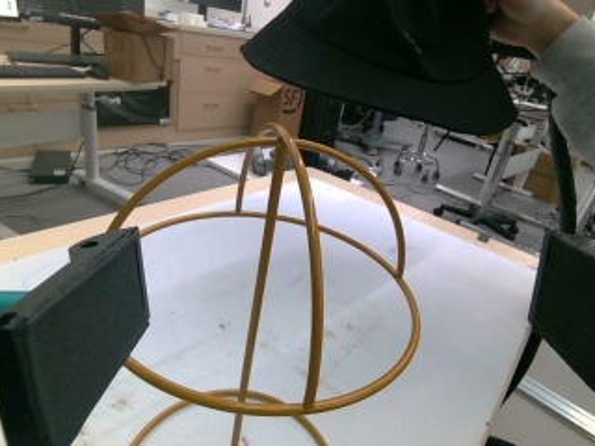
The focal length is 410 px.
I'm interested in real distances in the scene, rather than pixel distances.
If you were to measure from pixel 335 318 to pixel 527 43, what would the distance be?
15.35 inches

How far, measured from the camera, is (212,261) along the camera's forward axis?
54.9 centimetres

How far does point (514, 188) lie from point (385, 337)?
11.230 ft

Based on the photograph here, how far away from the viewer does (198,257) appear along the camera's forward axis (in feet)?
1.800

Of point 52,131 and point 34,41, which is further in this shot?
point 34,41

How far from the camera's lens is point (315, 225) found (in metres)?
0.143

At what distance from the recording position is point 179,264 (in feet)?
1.726

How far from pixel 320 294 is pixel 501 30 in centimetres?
47.1

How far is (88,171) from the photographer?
2127 millimetres

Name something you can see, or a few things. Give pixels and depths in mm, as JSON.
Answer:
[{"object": "hat", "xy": [387, 56], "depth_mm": 395}]

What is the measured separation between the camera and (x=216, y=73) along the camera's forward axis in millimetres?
3105

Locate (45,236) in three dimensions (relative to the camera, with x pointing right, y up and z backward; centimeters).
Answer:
(-35.3, -2.0, -56.2)

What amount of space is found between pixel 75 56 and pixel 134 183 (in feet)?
2.507

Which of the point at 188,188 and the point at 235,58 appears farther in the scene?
the point at 235,58

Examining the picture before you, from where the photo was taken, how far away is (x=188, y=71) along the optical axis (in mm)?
2922

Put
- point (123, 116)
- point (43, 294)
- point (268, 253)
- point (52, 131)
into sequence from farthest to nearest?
point (123, 116) > point (52, 131) > point (268, 253) > point (43, 294)

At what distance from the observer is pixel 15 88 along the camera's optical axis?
1298 mm

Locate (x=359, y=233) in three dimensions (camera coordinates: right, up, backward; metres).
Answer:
(0.108, -0.018, -0.704)
